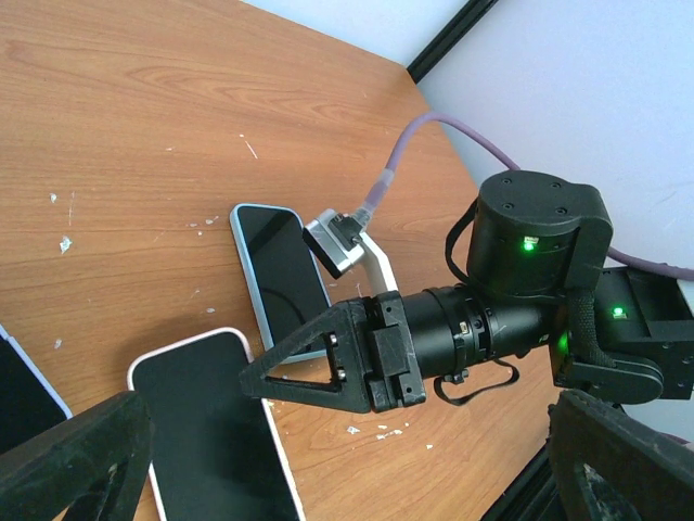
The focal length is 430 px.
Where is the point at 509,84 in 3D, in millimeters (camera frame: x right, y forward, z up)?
(308, 785, 331)

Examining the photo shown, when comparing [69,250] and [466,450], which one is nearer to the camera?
[69,250]

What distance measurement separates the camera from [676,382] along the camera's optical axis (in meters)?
0.244

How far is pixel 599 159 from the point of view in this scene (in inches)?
27.18

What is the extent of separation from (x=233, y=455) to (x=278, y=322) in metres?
0.107

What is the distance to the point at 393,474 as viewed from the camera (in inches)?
14.20

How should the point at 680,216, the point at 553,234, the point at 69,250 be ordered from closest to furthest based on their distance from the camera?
the point at 553,234 → the point at 69,250 → the point at 680,216

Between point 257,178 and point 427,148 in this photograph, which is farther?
point 427,148

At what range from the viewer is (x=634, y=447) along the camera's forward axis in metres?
0.066

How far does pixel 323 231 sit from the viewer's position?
0.891ft

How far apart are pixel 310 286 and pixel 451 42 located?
27.29 inches

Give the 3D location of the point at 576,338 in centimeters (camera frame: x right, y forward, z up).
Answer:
(13.3, 24.2, -4.4)

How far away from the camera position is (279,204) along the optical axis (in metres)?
0.440

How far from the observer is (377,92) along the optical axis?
2.400 feet

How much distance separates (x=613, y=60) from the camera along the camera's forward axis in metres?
0.668

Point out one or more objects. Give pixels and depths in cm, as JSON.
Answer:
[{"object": "case", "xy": [213, 433], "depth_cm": 27.7}, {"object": "phone", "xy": [277, 270], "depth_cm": 37.6}]

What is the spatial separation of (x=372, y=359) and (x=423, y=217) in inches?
15.60

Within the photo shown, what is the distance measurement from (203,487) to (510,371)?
0.424 meters
